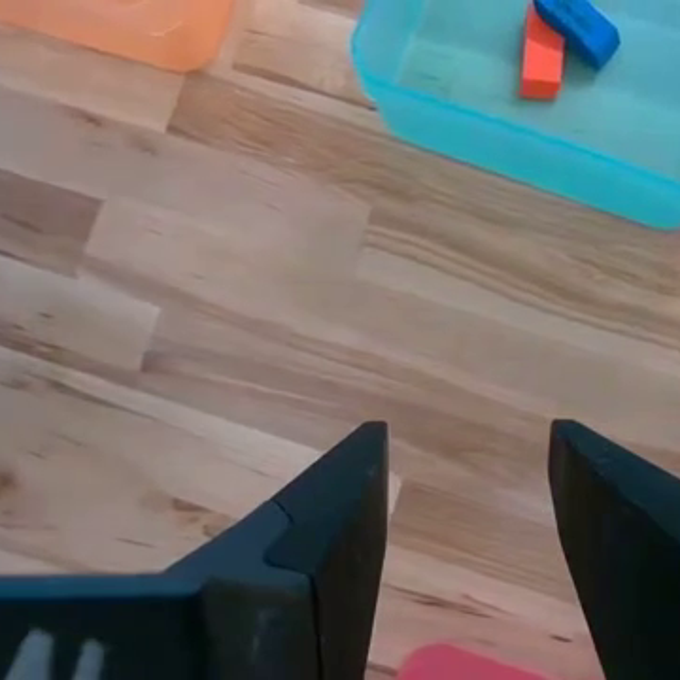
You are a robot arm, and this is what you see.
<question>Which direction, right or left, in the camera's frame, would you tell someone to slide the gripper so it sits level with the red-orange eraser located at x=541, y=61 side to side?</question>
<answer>right</answer>
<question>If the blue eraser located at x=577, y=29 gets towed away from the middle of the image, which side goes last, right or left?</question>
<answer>left</answer>
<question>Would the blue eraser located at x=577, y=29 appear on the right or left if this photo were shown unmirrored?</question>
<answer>right</answer>
